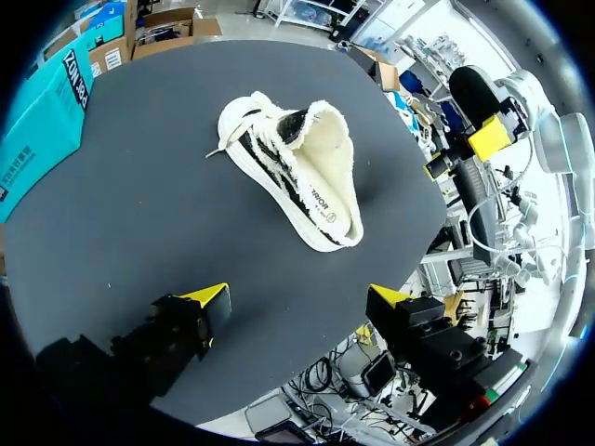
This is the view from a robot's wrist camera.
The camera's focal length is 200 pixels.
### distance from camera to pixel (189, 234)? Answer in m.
Approx. 0.208 metres

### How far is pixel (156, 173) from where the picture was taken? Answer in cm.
Approx. 20.3 centimetres

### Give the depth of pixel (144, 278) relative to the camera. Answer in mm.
Approx. 170 millimetres

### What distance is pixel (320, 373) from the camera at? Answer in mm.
Approx. 821 millimetres

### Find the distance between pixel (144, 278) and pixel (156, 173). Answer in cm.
Approx. 13.4 centimetres

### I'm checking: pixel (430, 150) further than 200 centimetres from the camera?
No

